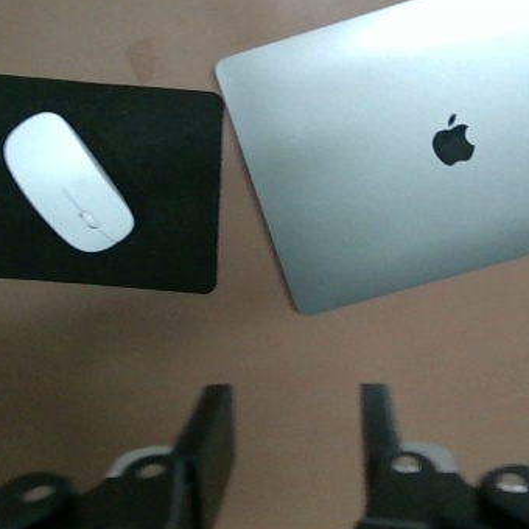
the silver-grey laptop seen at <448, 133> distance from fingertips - 32 cm
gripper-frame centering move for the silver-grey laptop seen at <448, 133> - right: 9 cm and up: 8 cm
